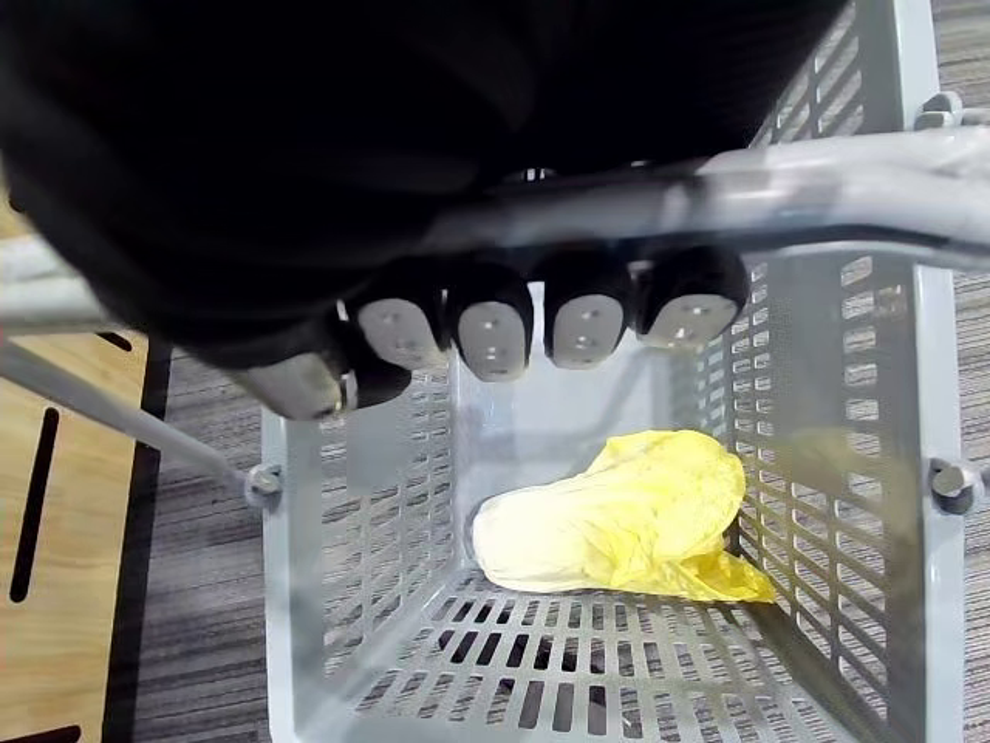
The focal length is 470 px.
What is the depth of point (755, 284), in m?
0.256
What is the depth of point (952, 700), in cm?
13.4
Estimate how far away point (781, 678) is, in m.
0.226
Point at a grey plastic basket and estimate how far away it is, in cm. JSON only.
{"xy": [826, 387], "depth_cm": 18.7}
